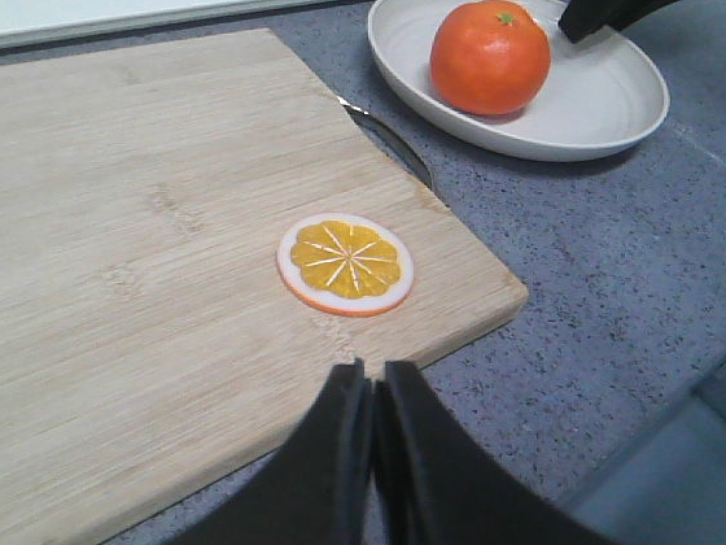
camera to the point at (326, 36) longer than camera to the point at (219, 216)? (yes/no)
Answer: yes
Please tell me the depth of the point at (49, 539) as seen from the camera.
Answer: roughly 19.0 cm
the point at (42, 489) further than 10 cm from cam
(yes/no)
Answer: yes
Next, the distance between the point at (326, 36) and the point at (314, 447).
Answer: roughly 39.3 cm
